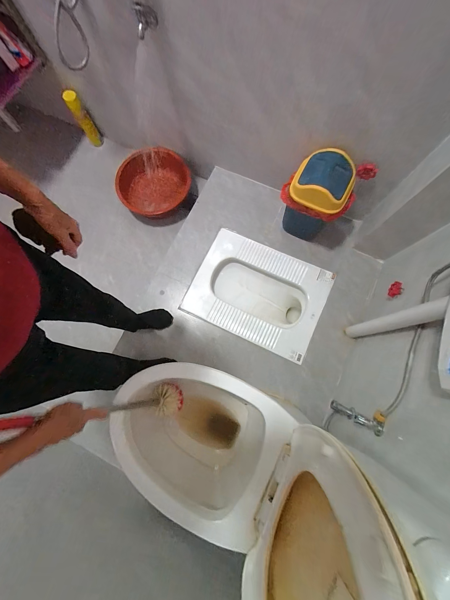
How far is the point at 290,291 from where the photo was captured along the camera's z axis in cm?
117.4

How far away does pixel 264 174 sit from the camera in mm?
1241

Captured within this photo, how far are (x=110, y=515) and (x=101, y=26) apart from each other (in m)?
1.619

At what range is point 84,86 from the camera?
1.147m

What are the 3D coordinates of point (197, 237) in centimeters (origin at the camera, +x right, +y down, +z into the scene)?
(-13.2, -30.1, 117.6)

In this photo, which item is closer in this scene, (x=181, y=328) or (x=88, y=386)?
(x=88, y=386)

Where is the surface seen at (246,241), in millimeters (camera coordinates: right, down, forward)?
(102, -281, 1163)

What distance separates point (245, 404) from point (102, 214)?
1178mm

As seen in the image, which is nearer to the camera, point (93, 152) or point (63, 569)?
point (63, 569)

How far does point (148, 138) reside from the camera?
1.255 m

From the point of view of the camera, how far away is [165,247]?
1.229 m

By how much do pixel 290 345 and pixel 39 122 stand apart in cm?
177.8

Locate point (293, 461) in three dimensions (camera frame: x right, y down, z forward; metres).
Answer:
(0.156, 0.370, 0.555)

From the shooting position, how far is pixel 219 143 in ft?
3.734

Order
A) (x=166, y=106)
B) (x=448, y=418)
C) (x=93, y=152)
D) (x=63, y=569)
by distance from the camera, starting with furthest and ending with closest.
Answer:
(x=93, y=152)
(x=166, y=106)
(x=63, y=569)
(x=448, y=418)

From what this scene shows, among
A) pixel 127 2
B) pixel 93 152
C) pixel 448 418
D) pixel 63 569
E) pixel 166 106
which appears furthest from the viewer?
pixel 93 152

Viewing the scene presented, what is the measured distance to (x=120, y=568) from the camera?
2.046ft

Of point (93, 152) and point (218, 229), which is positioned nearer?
point (218, 229)

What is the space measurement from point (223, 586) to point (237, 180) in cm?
145.6

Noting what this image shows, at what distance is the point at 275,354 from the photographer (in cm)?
104.4

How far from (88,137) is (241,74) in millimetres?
977

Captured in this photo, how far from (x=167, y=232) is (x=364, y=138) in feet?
3.045

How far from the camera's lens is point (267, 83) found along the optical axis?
2.688ft
